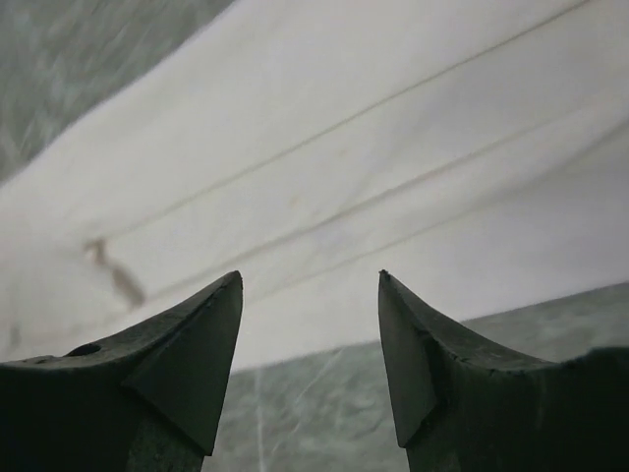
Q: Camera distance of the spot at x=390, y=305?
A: The depth is 11.9 cm.
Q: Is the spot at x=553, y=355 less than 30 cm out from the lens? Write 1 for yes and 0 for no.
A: 1
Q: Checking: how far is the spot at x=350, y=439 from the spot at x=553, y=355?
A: Estimated: 16.2 cm.
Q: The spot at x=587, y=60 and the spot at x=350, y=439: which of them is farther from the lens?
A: I think the spot at x=350, y=439.
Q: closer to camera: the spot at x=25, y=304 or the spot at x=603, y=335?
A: The spot at x=603, y=335 sits closer.
